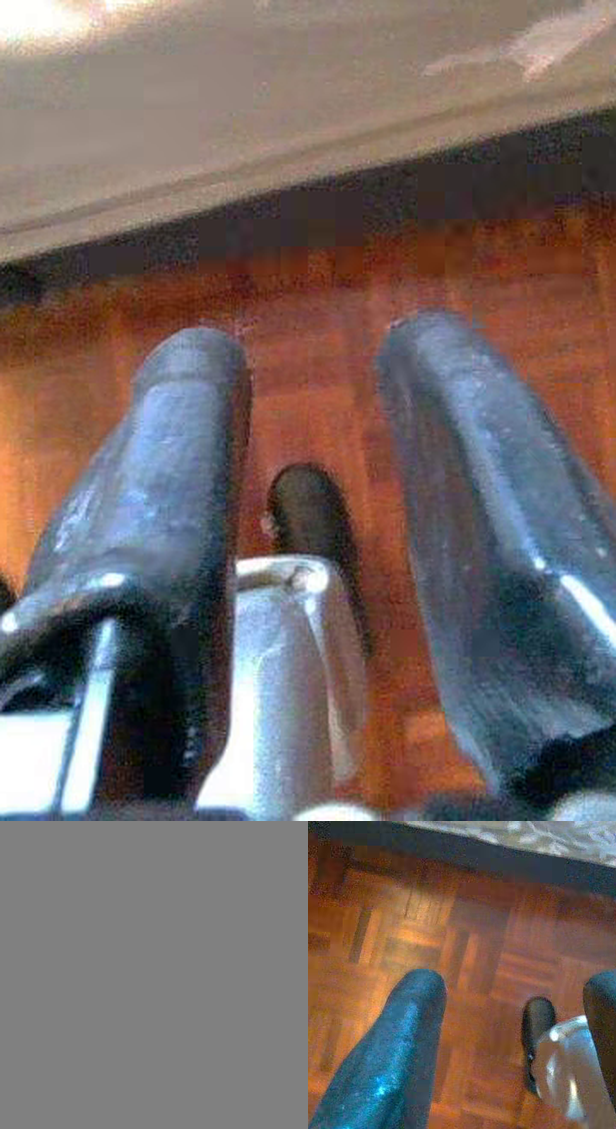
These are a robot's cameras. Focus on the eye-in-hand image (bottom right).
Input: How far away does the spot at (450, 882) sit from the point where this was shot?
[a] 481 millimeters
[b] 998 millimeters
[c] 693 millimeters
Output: c
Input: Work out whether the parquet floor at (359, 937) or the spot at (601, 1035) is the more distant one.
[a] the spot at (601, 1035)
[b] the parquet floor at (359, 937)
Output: b
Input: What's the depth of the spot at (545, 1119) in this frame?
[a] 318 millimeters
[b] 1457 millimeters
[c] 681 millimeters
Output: c
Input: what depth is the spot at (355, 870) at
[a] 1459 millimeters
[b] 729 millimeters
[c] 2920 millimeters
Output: b
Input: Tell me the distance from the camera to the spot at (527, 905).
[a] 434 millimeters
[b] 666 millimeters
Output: b
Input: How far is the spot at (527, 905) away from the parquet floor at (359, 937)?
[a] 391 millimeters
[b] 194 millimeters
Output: a
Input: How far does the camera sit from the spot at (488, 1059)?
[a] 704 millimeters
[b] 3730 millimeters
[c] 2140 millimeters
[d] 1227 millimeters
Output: a
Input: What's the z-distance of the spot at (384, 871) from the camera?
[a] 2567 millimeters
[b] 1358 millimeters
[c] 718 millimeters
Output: c
